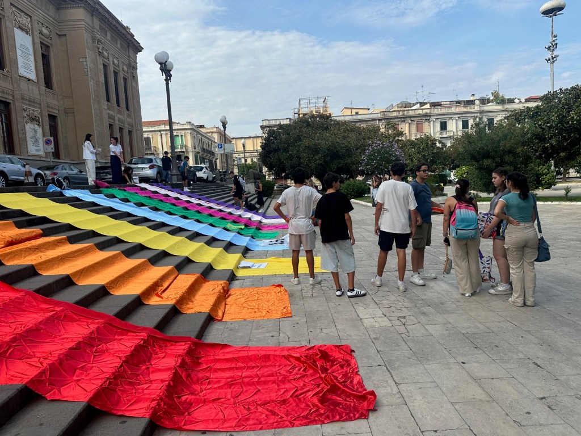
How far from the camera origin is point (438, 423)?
2768 mm

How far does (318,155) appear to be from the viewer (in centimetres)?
3397

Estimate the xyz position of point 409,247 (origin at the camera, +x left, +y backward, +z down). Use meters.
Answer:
(-2.76, -9.17, 0.69)

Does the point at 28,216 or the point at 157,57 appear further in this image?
the point at 157,57

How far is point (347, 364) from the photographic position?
3594 mm

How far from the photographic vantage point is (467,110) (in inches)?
2511

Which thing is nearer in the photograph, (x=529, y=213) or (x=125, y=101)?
(x=529, y=213)

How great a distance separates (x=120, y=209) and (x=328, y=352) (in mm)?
7325

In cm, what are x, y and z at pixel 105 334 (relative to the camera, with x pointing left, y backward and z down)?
(171, -366, 107)

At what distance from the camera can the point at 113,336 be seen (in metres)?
3.70

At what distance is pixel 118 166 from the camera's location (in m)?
13.6

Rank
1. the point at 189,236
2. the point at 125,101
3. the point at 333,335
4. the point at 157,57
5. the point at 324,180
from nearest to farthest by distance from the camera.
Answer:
the point at 333,335 < the point at 324,180 < the point at 189,236 < the point at 157,57 < the point at 125,101

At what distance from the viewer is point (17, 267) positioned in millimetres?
4500

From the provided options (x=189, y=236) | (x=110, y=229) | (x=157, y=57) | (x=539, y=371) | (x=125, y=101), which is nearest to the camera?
(x=539, y=371)

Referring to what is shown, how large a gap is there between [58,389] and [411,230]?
191 inches

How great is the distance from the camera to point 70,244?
19.7 ft

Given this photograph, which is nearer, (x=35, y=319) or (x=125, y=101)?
(x=35, y=319)

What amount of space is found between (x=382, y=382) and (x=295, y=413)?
0.84m

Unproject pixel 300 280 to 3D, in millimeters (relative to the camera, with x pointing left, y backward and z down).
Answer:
(-178, -6715, 1051)

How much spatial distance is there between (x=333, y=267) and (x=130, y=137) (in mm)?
31131

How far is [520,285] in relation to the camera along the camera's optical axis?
499 cm

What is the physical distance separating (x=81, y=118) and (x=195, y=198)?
46.2 feet

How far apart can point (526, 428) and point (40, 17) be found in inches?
1113
